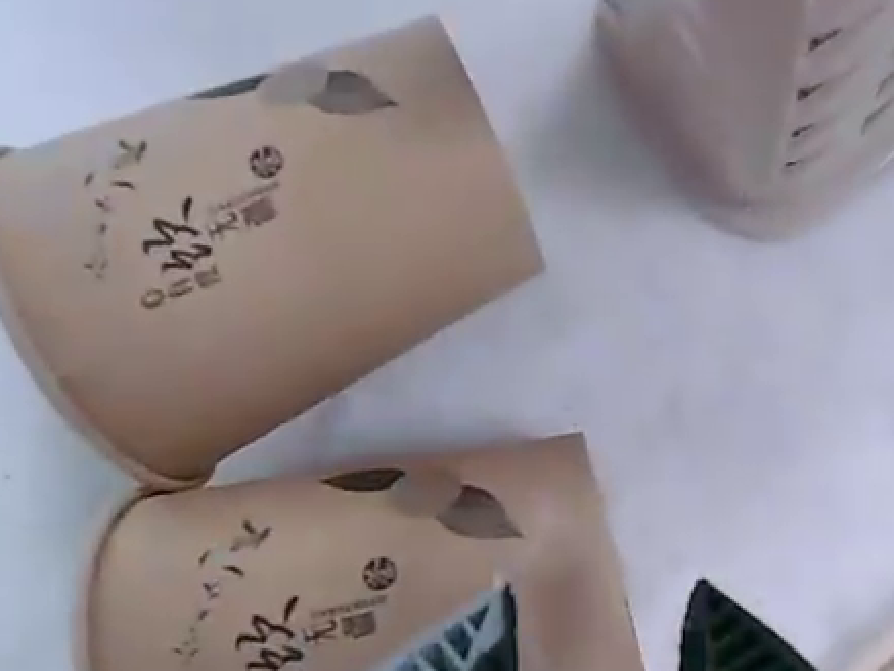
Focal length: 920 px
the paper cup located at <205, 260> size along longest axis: 8.8 centimetres
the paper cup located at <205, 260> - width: 5.7 centimetres
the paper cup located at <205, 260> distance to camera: 15.8 centimetres
